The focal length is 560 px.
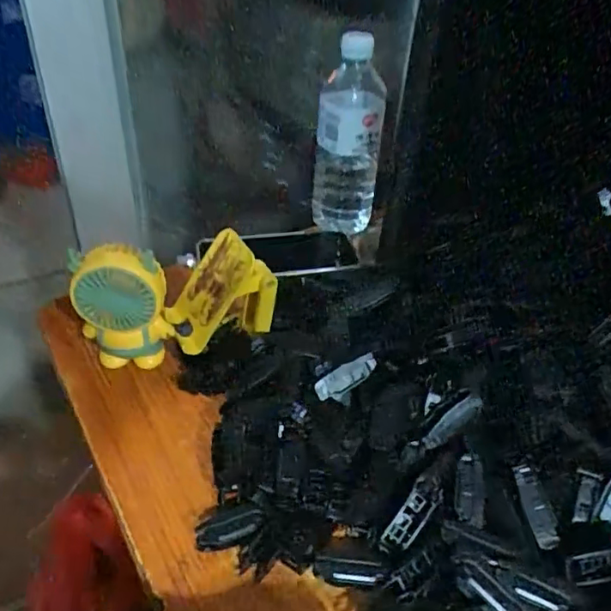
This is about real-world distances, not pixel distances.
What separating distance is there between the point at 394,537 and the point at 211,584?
112 millimetres

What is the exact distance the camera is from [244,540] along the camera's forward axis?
0.340 metres

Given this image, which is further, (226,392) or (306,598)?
(226,392)

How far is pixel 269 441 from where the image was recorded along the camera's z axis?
15.33 inches

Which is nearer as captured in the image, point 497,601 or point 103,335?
point 497,601

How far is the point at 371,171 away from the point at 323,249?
10.2cm

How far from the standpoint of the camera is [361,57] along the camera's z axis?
570 millimetres

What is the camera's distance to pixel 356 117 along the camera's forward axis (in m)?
0.568

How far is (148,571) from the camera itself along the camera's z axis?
0.332m

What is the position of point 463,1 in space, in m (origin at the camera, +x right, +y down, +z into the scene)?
(0.129, -0.248, 0.453)

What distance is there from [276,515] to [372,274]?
10.20 inches

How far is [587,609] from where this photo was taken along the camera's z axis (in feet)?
0.969

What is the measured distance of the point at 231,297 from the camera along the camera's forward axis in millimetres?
414

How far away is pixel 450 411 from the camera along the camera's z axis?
375 millimetres

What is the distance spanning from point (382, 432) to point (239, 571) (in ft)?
0.407

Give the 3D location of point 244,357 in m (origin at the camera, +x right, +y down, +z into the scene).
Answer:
(-0.051, 0.043, 0.461)

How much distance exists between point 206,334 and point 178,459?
94 millimetres

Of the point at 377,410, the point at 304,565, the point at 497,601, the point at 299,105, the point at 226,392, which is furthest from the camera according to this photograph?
the point at 299,105

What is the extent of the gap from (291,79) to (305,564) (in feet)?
1.172

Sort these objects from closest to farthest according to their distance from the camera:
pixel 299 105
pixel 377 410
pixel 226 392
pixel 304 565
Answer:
pixel 304 565
pixel 377 410
pixel 226 392
pixel 299 105

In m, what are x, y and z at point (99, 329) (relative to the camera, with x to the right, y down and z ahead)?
(-0.160, 0.018, 0.433)

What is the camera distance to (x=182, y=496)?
0.371 metres
